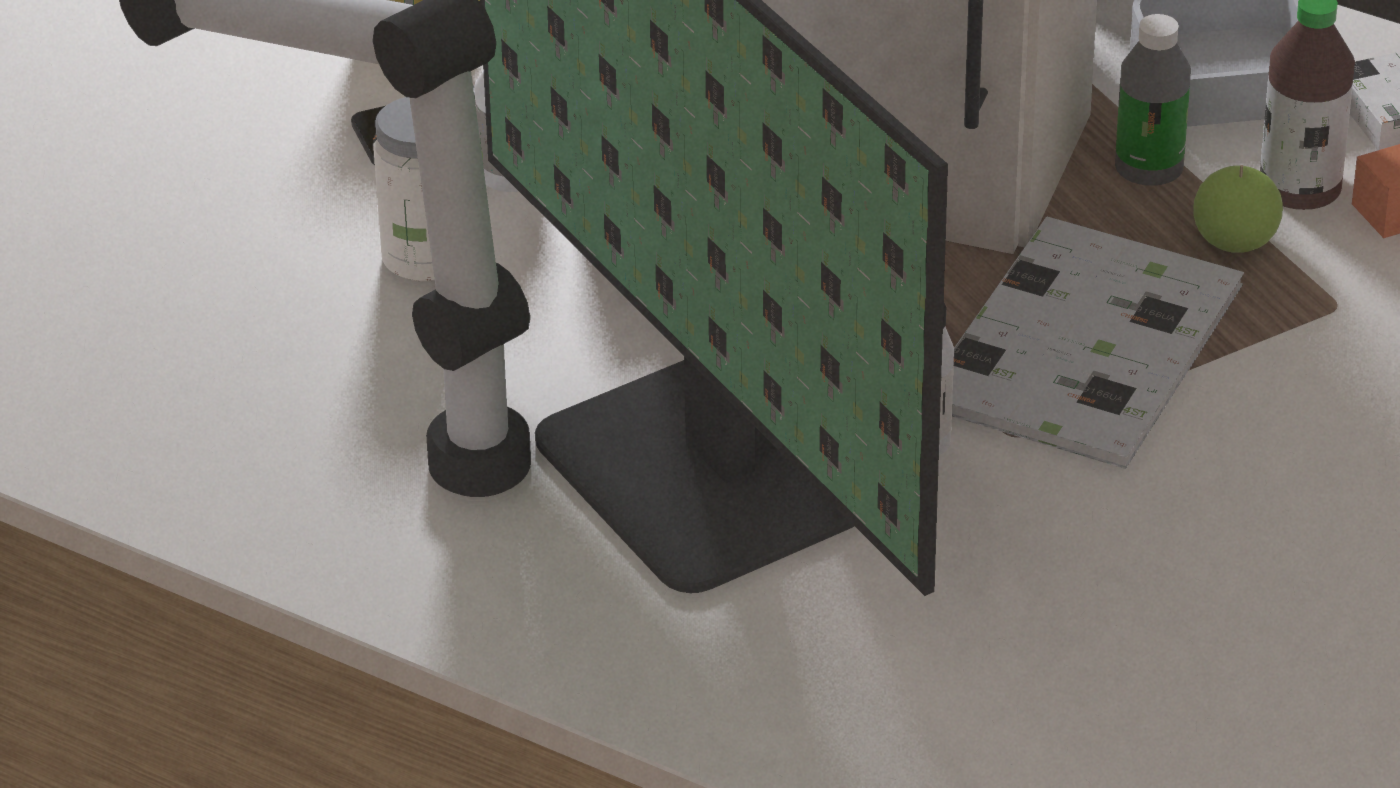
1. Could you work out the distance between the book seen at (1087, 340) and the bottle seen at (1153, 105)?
0.23 metres
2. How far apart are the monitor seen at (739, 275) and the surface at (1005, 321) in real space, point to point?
0.37 metres
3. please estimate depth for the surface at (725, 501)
3.13 metres
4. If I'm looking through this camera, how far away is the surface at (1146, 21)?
3.37 metres
